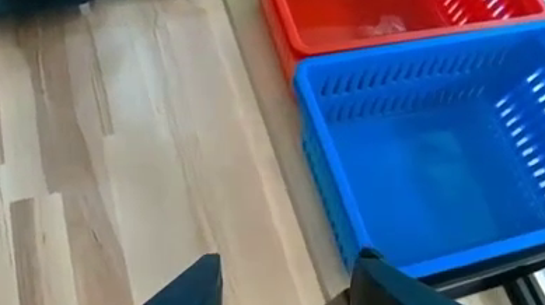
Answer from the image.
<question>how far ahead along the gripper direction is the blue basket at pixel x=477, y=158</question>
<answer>0.194 m</answer>
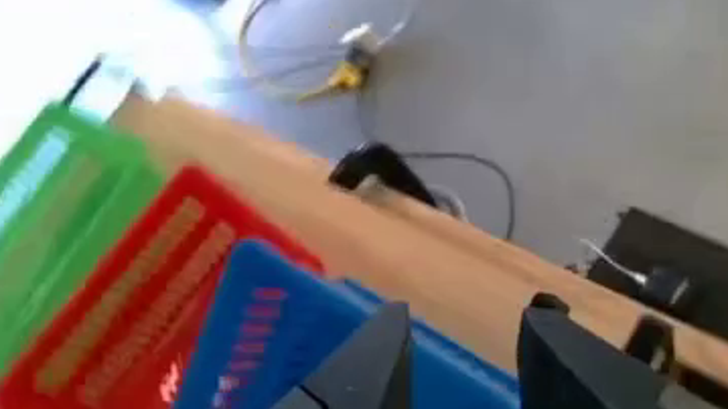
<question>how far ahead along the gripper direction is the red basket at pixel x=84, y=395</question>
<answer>0.181 m</answer>
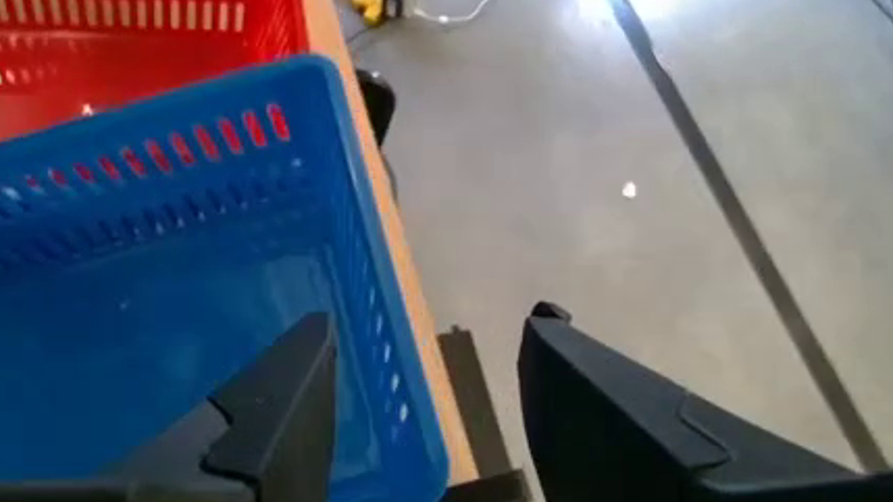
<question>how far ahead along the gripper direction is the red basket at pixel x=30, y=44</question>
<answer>0.221 m</answer>
